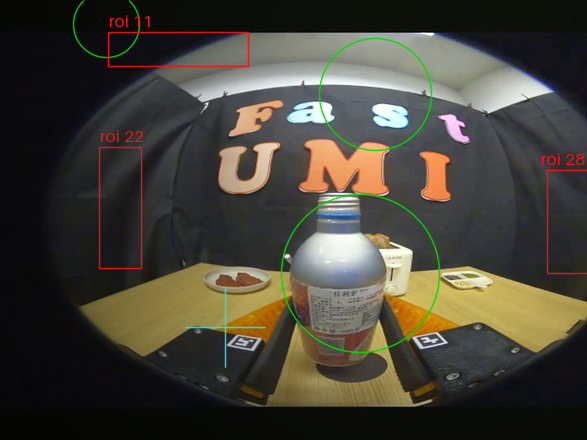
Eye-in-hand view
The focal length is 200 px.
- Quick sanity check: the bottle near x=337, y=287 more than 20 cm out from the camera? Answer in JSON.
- {"answer": false}
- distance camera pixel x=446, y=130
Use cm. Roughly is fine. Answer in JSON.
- {"answer_cm": 66}
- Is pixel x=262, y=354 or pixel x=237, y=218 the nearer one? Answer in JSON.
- {"answer": "pixel x=262, y=354"}
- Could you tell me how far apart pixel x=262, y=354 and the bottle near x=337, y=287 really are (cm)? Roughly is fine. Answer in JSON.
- {"answer_cm": 6}
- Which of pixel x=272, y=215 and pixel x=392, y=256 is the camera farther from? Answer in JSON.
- {"answer": "pixel x=272, y=215"}
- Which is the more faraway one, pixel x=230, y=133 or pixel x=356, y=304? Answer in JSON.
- {"answer": "pixel x=230, y=133"}
